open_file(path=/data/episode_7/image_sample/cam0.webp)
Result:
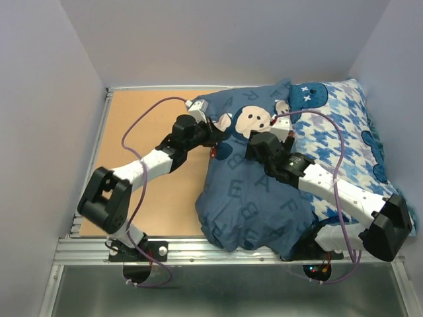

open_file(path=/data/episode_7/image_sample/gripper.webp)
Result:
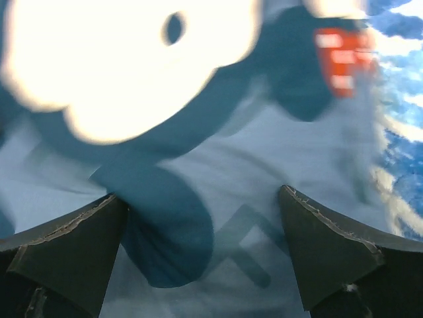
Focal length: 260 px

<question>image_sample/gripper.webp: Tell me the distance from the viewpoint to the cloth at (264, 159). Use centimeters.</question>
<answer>about 16 cm</answer>
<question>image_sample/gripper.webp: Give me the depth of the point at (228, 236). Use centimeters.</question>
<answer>about 15 cm</answer>
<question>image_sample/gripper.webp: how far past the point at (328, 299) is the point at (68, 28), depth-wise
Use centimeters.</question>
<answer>about 6 cm</answer>
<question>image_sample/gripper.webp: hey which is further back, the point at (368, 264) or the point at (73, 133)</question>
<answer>the point at (73, 133)</answer>
